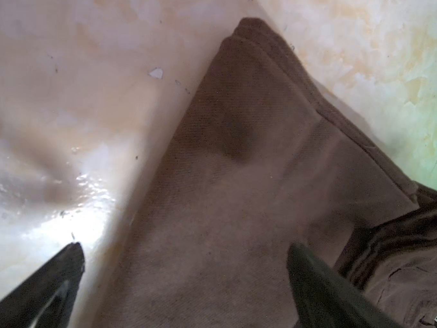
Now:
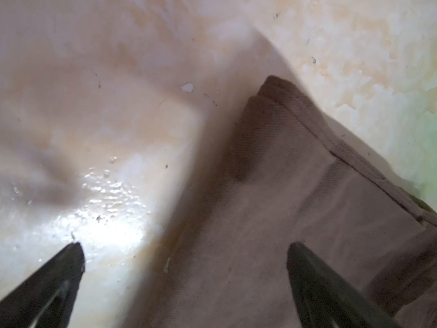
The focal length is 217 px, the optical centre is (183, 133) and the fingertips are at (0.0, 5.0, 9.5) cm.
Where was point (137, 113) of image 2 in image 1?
[101, 100]
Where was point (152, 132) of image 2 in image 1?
[119, 120]
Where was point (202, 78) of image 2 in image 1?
[173, 64]
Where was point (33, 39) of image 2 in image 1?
out of view
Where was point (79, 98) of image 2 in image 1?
[33, 83]
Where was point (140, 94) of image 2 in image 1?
[103, 79]
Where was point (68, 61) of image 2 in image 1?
[18, 42]
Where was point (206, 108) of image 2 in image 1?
[178, 96]
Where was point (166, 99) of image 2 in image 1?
[133, 85]
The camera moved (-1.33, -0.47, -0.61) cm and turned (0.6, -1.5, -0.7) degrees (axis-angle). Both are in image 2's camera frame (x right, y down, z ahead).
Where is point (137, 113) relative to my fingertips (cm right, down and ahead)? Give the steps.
In image 1: (101, 100)
Lens distortion: small
Corrected for the turn = (101, 100) rotated by (-0.6, 1.5, 0.7) degrees = (108, 102)
Shift in x = 108 − 137 = -29 px
Pixels from centre = 108 − 183 = -75 px
Depth = (focal length × move right − pixels from centre × move ahead) / shift = (217 × (-1.33) − (-75) × (-0.61)) / (-29) = (-288.61 − 45.75) / (-29) = -334.36 / (-29) = 11.5 cm
Right of the camera = (x − centre x) × depth / focal length = (137 − 183) × 11.5 / 217 = -2.4 cm
Down from the camera = (y − centre y) × depth / focal length = (113 − 133) × 11.5 / 217 = -1.1 cm
Offset = (right, down, depth) − fingertips = (-2.4, -1.1, 11.5) − (0.0, 5.0, 9.5) = (-2.4, -6.1, 2.0) cm
If I closed now, would that point be between the fingertips? no
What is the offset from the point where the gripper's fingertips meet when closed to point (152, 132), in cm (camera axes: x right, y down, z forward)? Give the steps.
In image 1: (119, 120)
Lens distortion: small
Corrected for the turn = (119, 120) rotated by (-0.6, 1.5, 0.7) degrees = (125, 122)
Shift in x = 125 − 152 = -27 px
Pixels from centre = 125 − 183 = -58 px
Depth = (focal length × move right − pixels from centre × move ahead) / shift = (217 × (-1.33) − (-58) × (-0.61)) / (-27) = (-288.61 − 35.38) / (-27) = -323.99 / (-27) = 12.0 cm
Right of the camera = (x − centre x) × depth / focal length = (152 − 183) × 12.0 / 217 = -1.7 cm
Down from the camera = (y − centre y) × depth / focal length = (132 − 133) × 12.0 / 217 = -0.1 cm
Offset = (right, down, depth) − fingertips = (-1.7, -0.1, 12.0) − (0.0, 5.0, 9.5) = (-1.7, -5.1, 2.5) cm
If I closed now, would that point be between the fingertips? no
